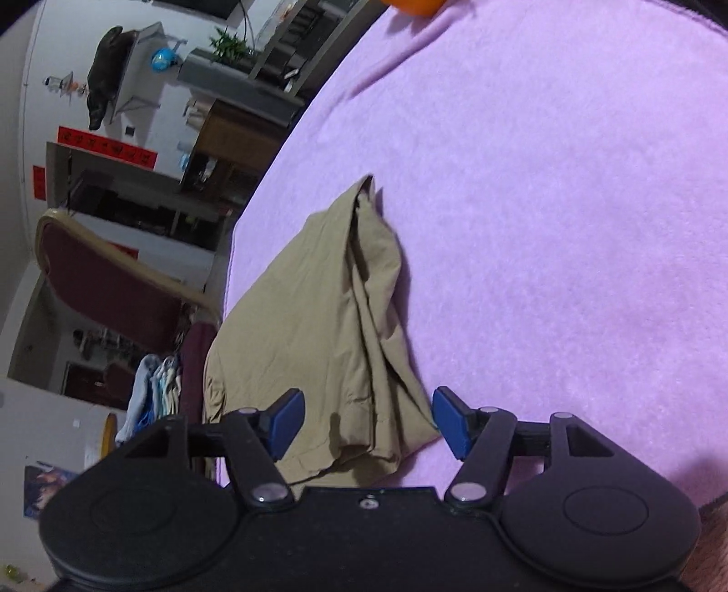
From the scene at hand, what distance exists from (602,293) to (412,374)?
0.098m

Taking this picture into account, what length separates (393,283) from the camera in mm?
192

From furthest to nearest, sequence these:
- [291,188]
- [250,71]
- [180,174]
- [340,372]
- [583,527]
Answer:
[180,174], [250,71], [291,188], [340,372], [583,527]

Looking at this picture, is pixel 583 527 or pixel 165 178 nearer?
pixel 583 527

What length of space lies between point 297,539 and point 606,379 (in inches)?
4.47

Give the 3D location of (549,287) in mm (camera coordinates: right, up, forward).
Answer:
(76, 12, 130)

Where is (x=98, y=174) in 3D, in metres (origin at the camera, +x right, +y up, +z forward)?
(-2.964, 1.534, 2.552)

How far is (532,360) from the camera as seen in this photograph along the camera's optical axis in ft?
0.426

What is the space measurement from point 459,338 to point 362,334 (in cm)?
5.3

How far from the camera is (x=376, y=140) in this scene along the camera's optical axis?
284 millimetres

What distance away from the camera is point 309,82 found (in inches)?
75.80

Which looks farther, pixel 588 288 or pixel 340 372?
pixel 340 372

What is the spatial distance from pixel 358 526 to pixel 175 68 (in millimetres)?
2800

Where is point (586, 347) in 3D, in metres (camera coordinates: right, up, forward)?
(0.083, -0.012, 0.111)

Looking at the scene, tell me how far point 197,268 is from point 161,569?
13.323 ft

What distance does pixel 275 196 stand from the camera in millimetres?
509

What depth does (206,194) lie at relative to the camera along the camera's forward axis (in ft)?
7.773

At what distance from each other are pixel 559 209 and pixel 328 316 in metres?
0.139

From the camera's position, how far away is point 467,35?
0.686 ft

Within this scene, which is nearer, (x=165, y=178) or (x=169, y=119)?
(x=169, y=119)

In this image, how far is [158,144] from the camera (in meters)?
2.158

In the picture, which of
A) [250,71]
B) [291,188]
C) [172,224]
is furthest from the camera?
[172,224]

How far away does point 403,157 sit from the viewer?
24.2 centimetres
